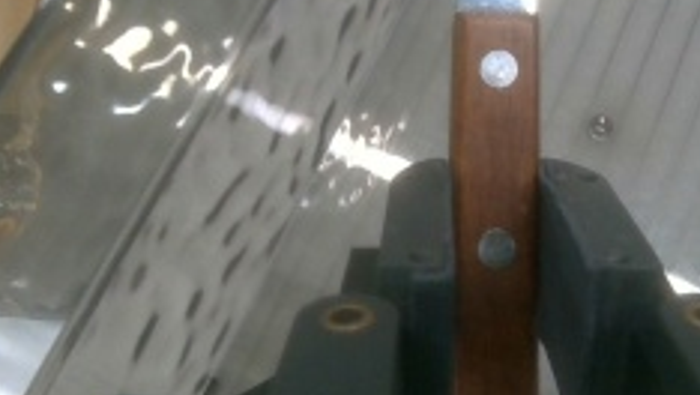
Please compute the straight-line distance between pixel (447,25) and the knife seen at (492,79). Tell me briefly. -> Around 0.136 m, point to point.
How far does the knife seen at (492,79) lie from the point of view of this shot? Tell me briefly. -> The camera is 0.082 m from the knife seen at (492,79).
Please report the distance between the lens and pixel (183,70). Tell me briefly. -> The depth is 0.199 m.
Estimate the true distance between pixel (435,204) and pixel (213,360). Tell me briefly. -> Around 0.129 m, point to point.
depth from camera for pixel (447,25)
Tell me briefly. -> Around 0.210 m.
